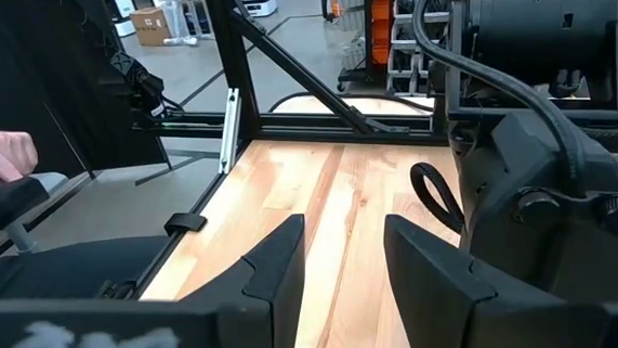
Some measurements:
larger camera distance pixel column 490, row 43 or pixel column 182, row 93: pixel column 182, row 93
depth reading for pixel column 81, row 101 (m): 1.94
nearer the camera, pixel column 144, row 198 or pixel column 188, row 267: pixel column 188, row 267
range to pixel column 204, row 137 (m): 0.71
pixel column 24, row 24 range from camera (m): 1.70
